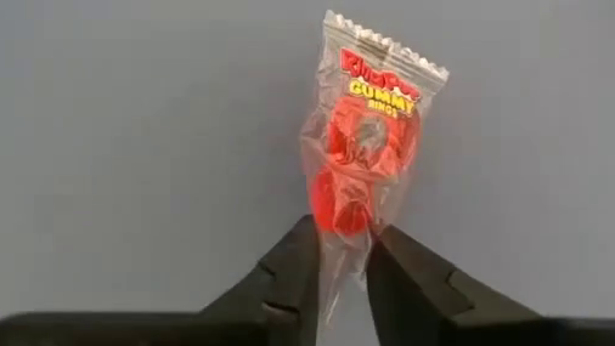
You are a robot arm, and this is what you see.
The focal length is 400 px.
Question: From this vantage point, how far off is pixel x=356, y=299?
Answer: 12.2 centimeters

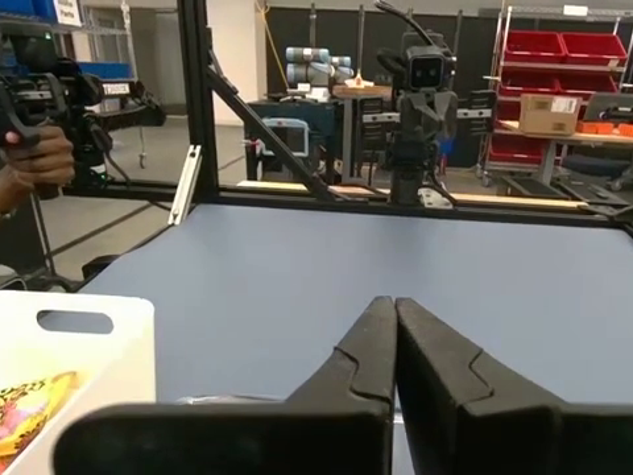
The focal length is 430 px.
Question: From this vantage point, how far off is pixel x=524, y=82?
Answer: 380.5 centimeters

